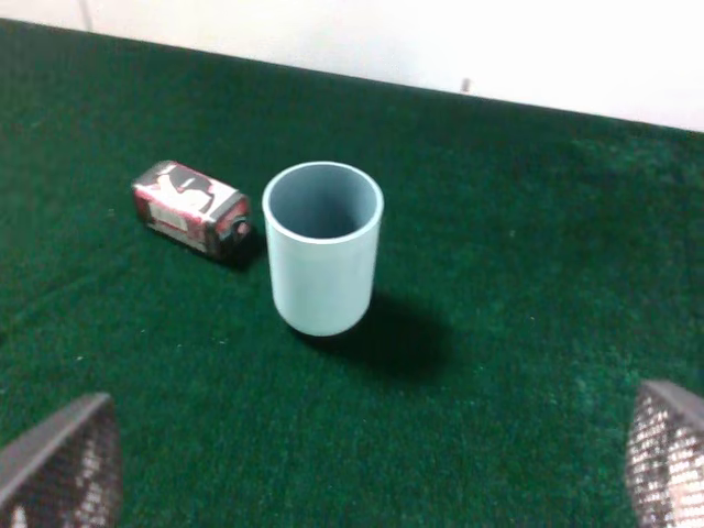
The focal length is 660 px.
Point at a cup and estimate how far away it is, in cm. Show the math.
Location: (323, 206)
Endpoints: (322, 162), (322, 336)
Apparent span = 336 - 162 = 174 px
True span ≈ 11.5 cm
Distance from the camera = focal length * true span / apparent span = 660 * 11.5 / 174 = 43.6 cm
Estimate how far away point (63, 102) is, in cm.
63.4
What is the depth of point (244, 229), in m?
0.51
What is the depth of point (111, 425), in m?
0.12
